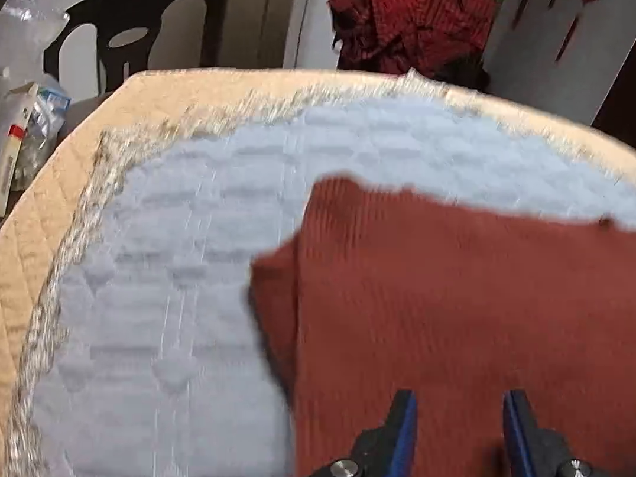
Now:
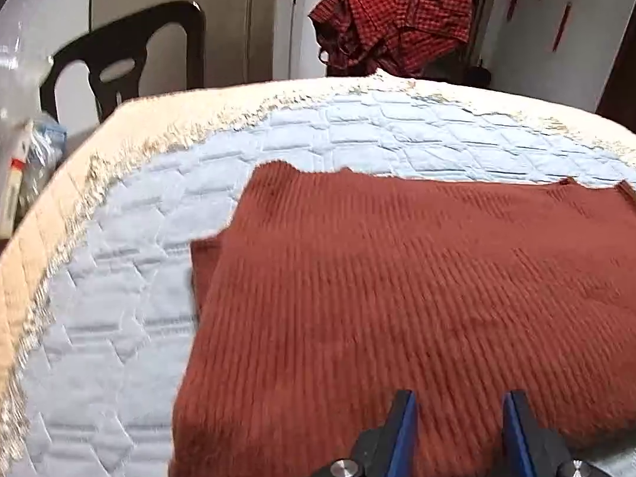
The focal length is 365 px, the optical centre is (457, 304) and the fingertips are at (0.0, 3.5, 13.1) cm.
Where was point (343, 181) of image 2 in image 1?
[410, 207]
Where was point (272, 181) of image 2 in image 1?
[338, 199]
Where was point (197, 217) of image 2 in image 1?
[242, 223]
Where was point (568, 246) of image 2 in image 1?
[608, 286]
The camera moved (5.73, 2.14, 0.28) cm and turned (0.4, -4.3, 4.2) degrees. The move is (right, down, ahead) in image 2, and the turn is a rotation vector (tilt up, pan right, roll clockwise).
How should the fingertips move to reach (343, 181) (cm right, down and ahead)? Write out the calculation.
In image 1: (410, 207)
Lens distortion: too large to triangulate
Estimated depth ≈ 21.9 cm
Right of the camera ≈ -7.4 cm
Down from the camera ≈ -8.0 cm
Offset = (right, down, depth) − fingertips = (-7.4, -8.0, 21.9) − (0.0, 3.5, 13.1) = (-7.4, -11.5, 8.8) cm
Between the fingers? no
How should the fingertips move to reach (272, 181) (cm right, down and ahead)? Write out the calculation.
In image 1: (338, 199)
Lens distortion: too large to triangulate
Estimated depth ≈ 19.7 cm
Right of the camera ≈ -11.6 cm
Down from the camera ≈ -7.7 cm
Offset = (right, down, depth) − fingertips = (-11.6, -7.7, 19.7) − (0.0, 3.5, 13.1) = (-11.6, -11.2, 6.6) cm
Between the fingers? no
